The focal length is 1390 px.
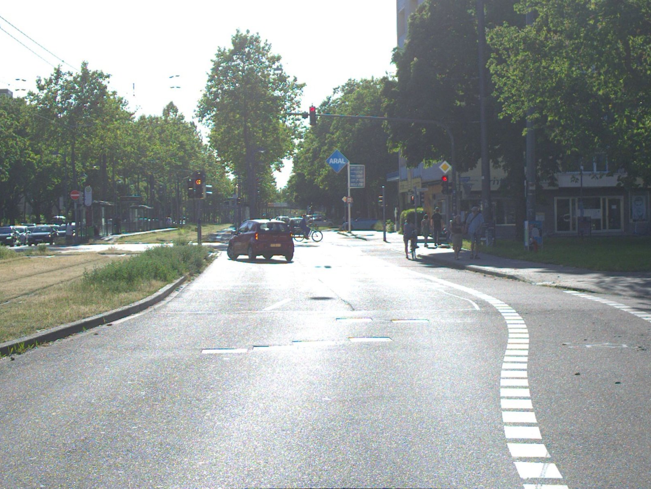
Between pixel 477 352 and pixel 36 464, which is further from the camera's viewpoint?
pixel 477 352

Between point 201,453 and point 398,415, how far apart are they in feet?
7.17

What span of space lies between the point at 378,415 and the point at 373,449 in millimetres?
1484

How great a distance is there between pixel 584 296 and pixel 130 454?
19000 millimetres

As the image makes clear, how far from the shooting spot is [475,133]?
62636 mm

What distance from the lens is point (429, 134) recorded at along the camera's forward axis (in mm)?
60654

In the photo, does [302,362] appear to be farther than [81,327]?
No

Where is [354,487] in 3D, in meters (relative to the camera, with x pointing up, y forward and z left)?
(-1.39, 8.06, -0.17)

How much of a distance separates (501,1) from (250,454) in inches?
2121

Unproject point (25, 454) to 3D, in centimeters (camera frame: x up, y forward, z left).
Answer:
(-136, 913, 196)

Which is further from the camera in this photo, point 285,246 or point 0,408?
point 285,246

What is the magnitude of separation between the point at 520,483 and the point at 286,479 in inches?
54.8

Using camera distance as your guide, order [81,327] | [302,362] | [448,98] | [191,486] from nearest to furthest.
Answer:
1. [191,486]
2. [302,362]
3. [81,327]
4. [448,98]

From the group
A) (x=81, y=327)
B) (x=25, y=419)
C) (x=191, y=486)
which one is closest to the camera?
(x=191, y=486)

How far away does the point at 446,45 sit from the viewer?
60959 millimetres

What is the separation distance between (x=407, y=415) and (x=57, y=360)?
5.69m

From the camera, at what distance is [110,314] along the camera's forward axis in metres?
20.4

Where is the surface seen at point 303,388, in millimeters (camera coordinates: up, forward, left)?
(-1297, 12685, 197)

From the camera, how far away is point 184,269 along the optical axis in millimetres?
33173

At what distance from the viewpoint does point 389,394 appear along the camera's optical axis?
40.0 ft

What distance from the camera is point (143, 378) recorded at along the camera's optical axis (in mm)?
13359

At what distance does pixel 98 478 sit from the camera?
27.4 ft

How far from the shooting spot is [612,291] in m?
28.0
